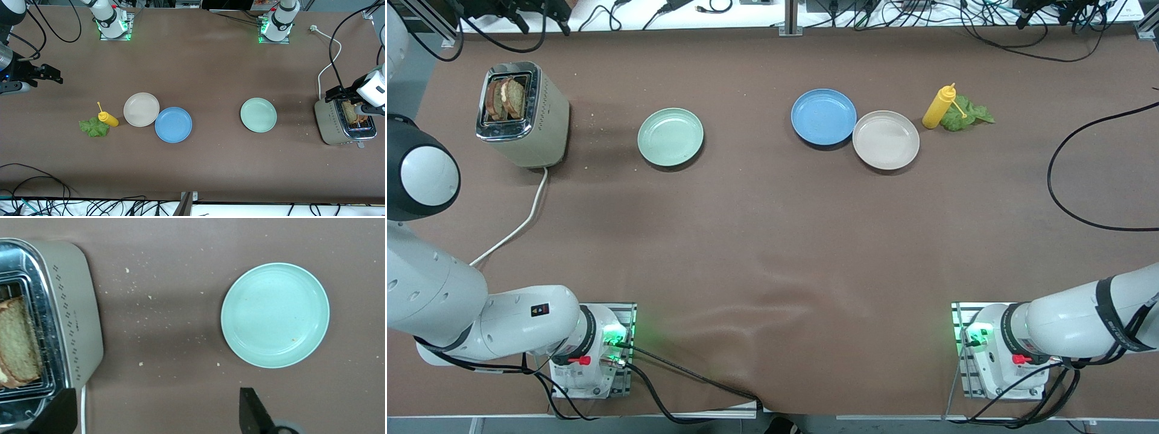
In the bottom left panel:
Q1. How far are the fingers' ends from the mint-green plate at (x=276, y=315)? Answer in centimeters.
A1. 40.9

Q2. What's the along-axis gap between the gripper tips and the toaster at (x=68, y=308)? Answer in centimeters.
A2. 22.0

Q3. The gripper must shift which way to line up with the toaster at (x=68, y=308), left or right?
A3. left

